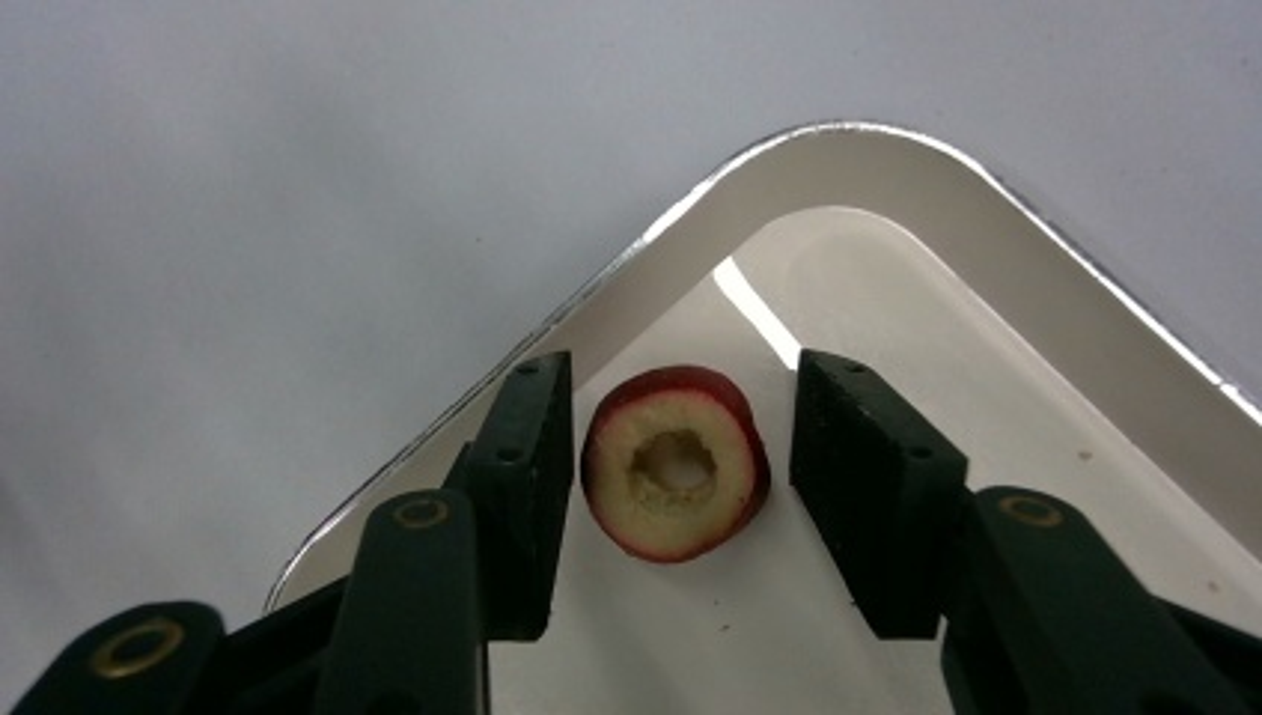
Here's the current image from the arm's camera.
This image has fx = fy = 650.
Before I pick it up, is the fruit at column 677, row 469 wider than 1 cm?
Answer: yes
